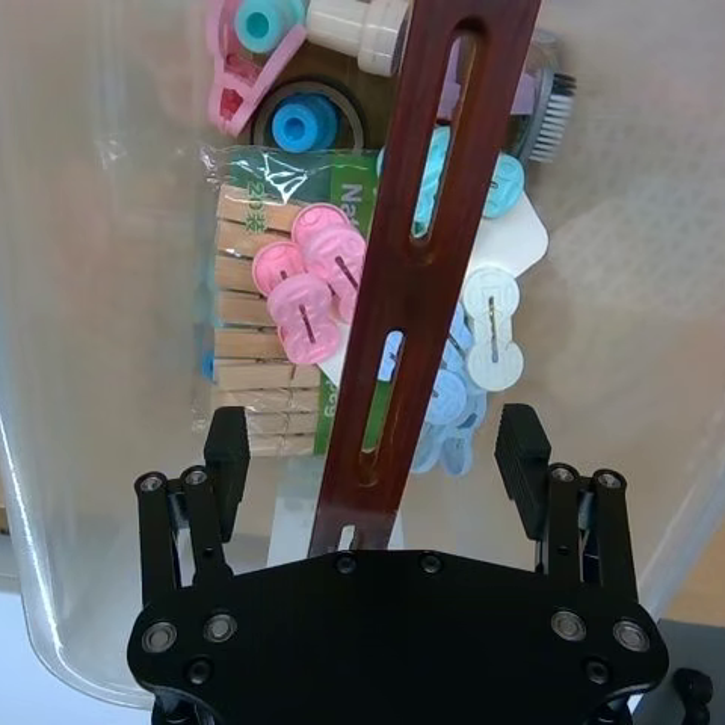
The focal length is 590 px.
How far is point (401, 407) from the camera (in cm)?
11.9
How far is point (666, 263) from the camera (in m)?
0.272
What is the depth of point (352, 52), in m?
0.227
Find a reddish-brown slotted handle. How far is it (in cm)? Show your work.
Pixel: (437, 227)
Edges: (364, 262), (459, 286)
Span in the image = √((459 − 364)² + (286 − 262)²) = 98 px
Actual span ≈ 1.7 cm
Depth = focal length × actual span / span in the image = 590 × 1.7 / 98 = 10.2 cm
